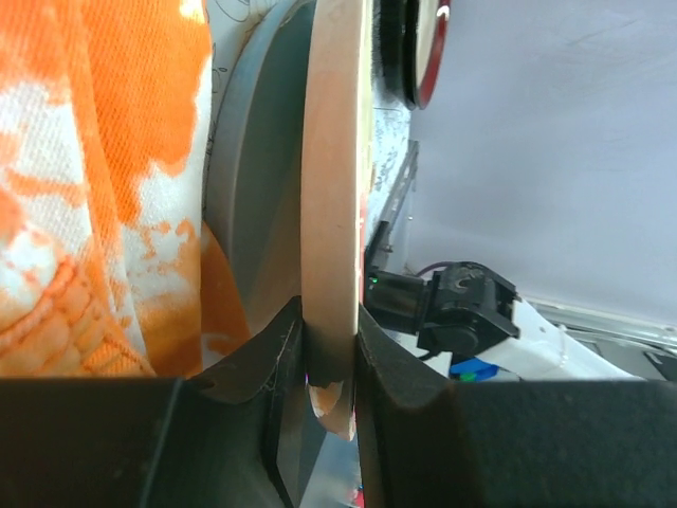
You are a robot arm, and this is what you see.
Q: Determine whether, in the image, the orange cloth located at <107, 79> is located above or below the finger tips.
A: Above.
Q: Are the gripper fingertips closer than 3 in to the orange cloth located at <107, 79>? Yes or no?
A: No.
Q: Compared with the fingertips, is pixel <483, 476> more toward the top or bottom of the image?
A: Bottom.
